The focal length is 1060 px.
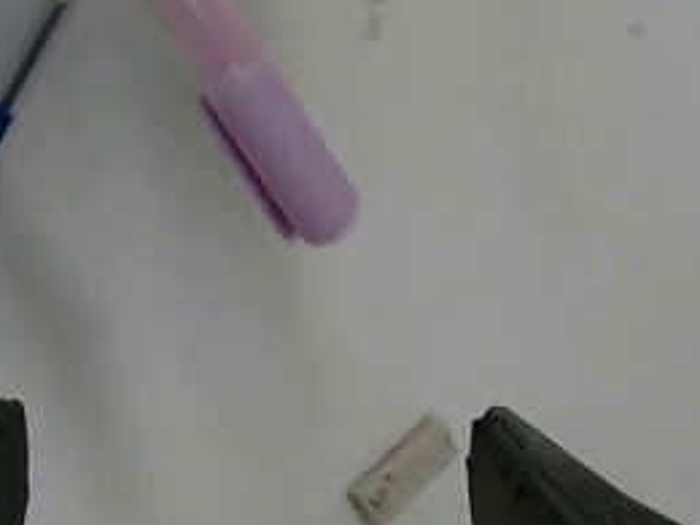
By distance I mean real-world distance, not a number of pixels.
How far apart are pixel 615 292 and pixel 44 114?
0.304 m

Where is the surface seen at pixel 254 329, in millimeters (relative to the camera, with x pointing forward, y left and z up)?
(434, 40, -28)

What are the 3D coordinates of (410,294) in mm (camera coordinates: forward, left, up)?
(479, -27, -15)

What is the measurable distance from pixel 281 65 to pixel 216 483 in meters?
0.175

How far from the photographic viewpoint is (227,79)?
0.236 m

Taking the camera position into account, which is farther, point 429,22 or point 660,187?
point 660,187

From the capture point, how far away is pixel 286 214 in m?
0.246

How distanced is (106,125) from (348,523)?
19.6 centimetres

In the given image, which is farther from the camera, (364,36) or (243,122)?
(364,36)

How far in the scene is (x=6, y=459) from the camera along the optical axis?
13.6cm

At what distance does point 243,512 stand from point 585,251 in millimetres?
224

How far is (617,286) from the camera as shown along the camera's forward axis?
551 millimetres

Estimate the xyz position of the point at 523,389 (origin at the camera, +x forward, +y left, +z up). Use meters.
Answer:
(0.512, -0.083, -0.061)

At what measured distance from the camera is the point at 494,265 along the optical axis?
50.6cm

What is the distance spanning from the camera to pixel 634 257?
559 mm

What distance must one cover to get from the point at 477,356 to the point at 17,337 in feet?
0.711

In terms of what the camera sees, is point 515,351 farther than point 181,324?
Yes

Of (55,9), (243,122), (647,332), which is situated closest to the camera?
(243,122)

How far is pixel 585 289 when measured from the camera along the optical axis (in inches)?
21.17

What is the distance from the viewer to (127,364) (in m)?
0.403

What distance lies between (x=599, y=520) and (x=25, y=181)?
12.73 inches

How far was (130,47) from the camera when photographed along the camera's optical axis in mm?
411

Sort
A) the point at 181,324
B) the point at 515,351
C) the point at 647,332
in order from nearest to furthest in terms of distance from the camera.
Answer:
the point at 181,324, the point at 515,351, the point at 647,332
